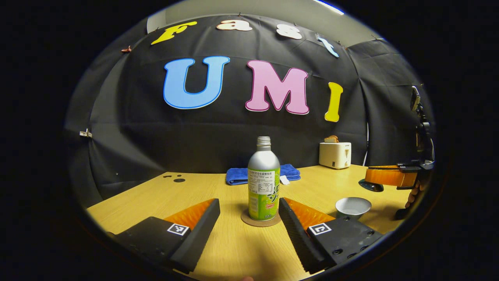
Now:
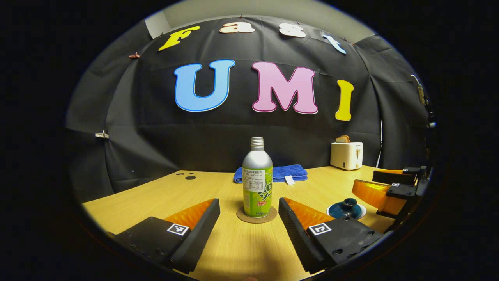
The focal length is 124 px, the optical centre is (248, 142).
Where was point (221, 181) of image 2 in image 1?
[213, 183]
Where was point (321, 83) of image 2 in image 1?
[313, 84]
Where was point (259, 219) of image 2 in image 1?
[266, 222]
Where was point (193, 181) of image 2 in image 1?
[182, 184]
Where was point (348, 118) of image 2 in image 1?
[336, 119]
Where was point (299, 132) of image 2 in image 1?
[290, 132]
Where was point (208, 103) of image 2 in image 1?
[199, 100]
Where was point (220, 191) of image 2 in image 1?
[215, 194]
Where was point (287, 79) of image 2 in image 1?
[281, 79]
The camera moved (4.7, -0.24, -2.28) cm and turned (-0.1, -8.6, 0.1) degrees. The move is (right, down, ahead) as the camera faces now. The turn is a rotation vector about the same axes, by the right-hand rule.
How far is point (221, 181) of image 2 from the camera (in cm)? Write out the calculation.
In image 1: (213, 183)
Lens distortion: too large to triangulate
Estimated depth ≈ 50.3 cm
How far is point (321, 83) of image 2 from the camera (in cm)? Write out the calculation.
In image 1: (313, 84)
Lens distortion: too large to triangulate
Estimated depth ≈ 53.4 cm
